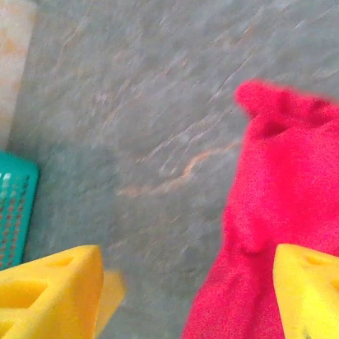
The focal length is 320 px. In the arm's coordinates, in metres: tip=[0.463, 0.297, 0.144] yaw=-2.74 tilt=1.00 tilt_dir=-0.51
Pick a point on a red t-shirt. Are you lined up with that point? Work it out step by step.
Red t-shirt: pixel (331, 183)
Going straight down, the gripper lands at: (330, 246)
Offset right in the image: about 0.004 m
Offset up in the image: about 0.033 m
Image right, in the arm's axes = (cos(yaw), sin(yaw)) = (cos(-2.74), sin(-2.74)) = (-0.920, -0.391)
Image up, in the arm's axes = (-sin(yaw), cos(yaw)) = (0.391, -0.920)
Move = offset right * image right + offset up * image up = 0.004 * (-0.920, -0.391) + 0.033 * (0.391, -0.920) = (0.009, -0.032) m
New position = tip + move = (0.463, 0.297) + (0.009, -0.032) = (0.472, 0.265) m
Distance to move = sqrt(0.009^2 + (-0.032)^2) = 0.033 m
Lined up (within 0.02 m)? 0.033 >= 0.02, so no
